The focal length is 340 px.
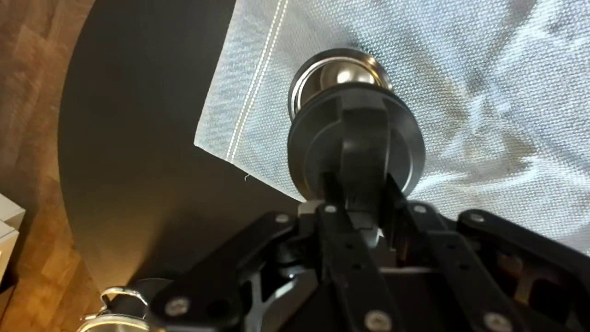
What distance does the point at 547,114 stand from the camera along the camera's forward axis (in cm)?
42.5

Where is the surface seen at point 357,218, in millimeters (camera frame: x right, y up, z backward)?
(29, -24, -160)

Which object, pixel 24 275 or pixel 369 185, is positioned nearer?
pixel 369 185

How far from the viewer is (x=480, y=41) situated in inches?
16.06

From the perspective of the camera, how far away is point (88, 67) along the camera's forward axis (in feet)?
1.693

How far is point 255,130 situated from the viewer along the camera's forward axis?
492mm

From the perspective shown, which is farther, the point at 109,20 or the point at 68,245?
the point at 68,245

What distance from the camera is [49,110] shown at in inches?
57.25

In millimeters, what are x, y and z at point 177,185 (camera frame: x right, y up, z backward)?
(-196, -30, -553)

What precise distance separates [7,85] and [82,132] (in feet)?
4.229

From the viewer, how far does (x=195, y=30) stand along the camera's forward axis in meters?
0.462

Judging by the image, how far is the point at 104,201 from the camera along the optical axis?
1.946 feet

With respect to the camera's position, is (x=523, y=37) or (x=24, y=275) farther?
(x=24, y=275)

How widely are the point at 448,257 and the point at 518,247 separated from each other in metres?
0.029

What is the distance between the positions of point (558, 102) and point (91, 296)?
2114 millimetres

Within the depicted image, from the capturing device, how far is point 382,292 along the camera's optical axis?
0.078 meters

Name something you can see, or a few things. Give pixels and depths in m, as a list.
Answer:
- lid [316, 143]: 0.172 m

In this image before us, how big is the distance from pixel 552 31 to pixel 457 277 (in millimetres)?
441
